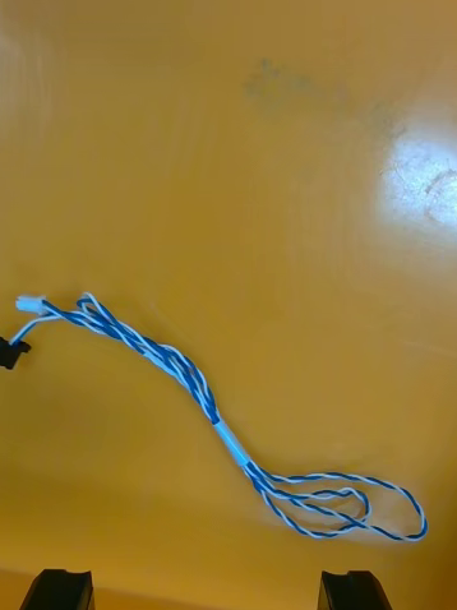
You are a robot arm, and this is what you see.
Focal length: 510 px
I'd like to know which is nearer the camera: pixel (55, 420) or pixel (160, 18). pixel (160, 18)
What is the distance between the camera and pixel (338, 275)? Use cm. 17.8
What is the depth value of pixel (125, 591)? Use cm. 20.1
What distance separates pixel (4, 197) from the camera? Use cm. 16.5
Tell me the distance from the camera to pixel (291, 207). Use cm. 17.2
How far is pixel (77, 239) from me, looking through this camera? Use cm. 17.0
What is the distance between pixel (4, 197) and pixel (125, 591), measured point to point? Use cm. 16.3
